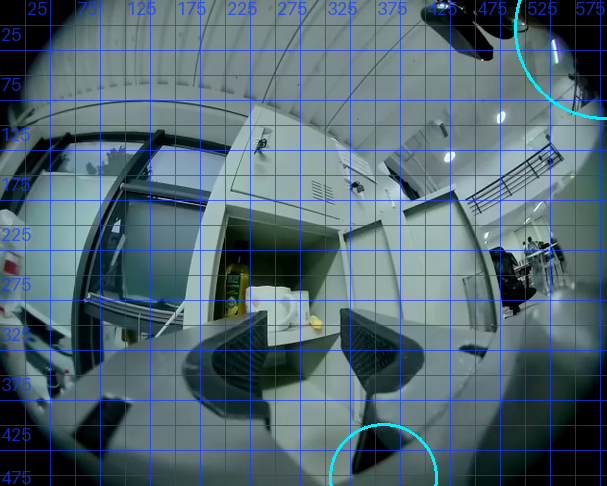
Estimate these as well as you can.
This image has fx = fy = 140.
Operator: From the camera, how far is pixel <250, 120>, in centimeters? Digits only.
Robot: 34.7
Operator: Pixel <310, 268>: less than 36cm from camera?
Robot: no
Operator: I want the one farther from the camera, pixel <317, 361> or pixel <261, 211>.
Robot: pixel <317, 361>
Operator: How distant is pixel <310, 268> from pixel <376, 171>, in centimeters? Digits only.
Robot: 60.6
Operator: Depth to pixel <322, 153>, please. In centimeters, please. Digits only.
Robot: 44.9
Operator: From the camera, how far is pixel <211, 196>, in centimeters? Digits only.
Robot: 21.2
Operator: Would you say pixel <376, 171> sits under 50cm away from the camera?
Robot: no
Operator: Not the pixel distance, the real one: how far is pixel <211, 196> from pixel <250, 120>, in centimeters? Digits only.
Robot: 32.7
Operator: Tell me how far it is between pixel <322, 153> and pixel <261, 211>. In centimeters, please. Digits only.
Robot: 35.1
